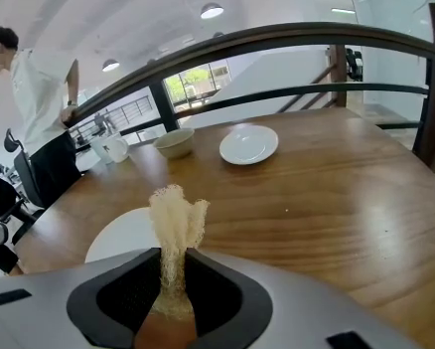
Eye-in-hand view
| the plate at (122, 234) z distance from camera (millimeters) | 194 |
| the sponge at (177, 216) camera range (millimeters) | 108 |
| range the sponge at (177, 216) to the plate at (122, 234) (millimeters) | 157 |
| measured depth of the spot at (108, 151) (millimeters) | 417 |
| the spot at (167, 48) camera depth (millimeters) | 3589 |
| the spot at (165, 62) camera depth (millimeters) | 446 |
